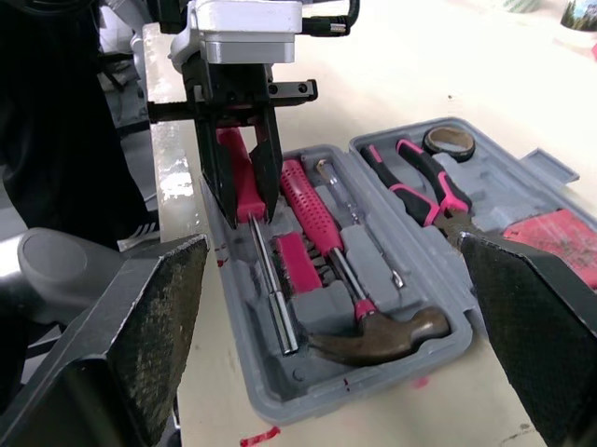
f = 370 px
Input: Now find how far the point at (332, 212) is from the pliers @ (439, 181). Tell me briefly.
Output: Best guess: 8.6 centimetres.
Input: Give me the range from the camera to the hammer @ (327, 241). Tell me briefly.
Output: Its depth is about 23.8 centimetres.
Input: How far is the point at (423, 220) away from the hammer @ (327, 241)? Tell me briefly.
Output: I'd say 7.0 centimetres.
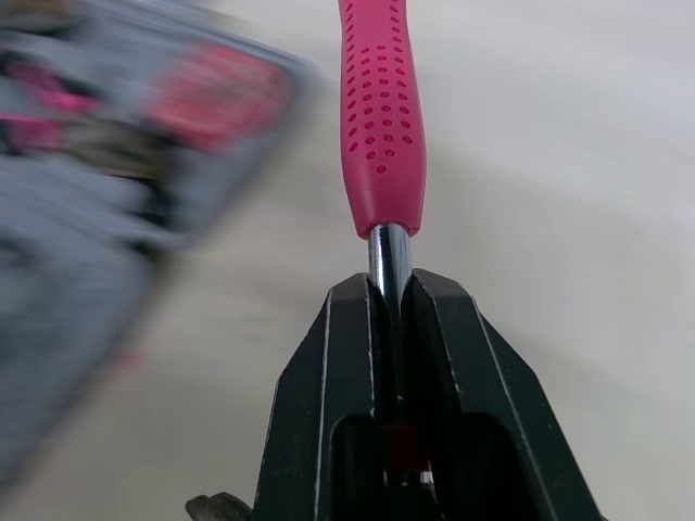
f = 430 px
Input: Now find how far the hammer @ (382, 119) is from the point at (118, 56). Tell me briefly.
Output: Best guess: 18.8 centimetres.
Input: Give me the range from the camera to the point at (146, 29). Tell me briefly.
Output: Its depth is about 23.4 centimetres.
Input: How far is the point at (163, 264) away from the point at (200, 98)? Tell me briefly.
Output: I'd say 8.4 centimetres.
